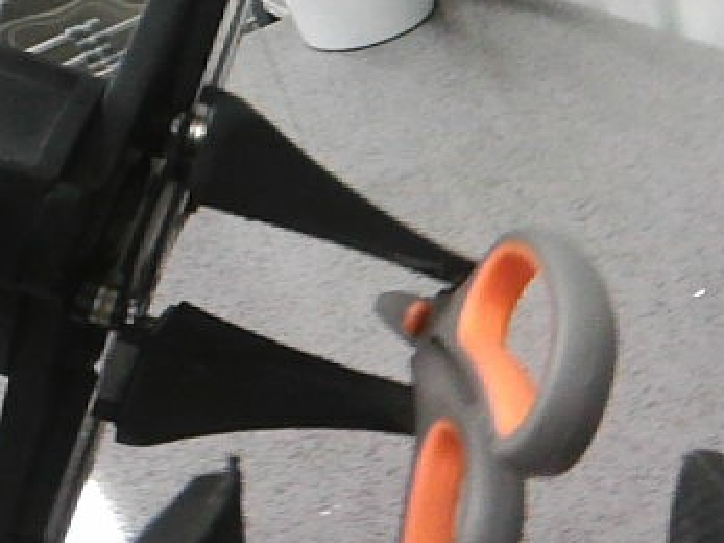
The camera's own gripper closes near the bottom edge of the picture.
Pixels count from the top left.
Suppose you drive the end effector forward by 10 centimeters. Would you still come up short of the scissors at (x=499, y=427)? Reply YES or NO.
NO

